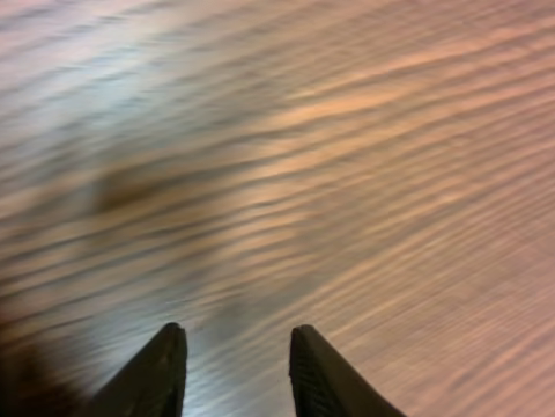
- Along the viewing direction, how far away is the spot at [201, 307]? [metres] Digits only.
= 0.150
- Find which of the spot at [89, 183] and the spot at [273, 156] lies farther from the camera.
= spot at [273, 156]
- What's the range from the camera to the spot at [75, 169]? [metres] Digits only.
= 0.125
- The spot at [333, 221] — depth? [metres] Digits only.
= 0.168
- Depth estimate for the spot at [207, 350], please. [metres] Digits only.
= 0.153
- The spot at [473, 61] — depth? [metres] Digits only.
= 0.184
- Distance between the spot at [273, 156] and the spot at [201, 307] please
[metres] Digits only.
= 0.068
